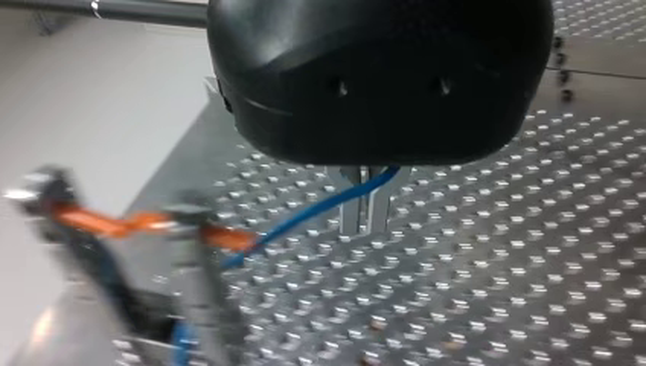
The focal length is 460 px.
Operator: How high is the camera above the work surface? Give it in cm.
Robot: 22.1cm
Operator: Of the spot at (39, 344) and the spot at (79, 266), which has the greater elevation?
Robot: the spot at (79, 266)
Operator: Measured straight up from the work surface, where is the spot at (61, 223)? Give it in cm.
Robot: 16.2cm
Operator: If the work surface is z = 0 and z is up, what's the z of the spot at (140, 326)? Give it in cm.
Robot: 12.6cm
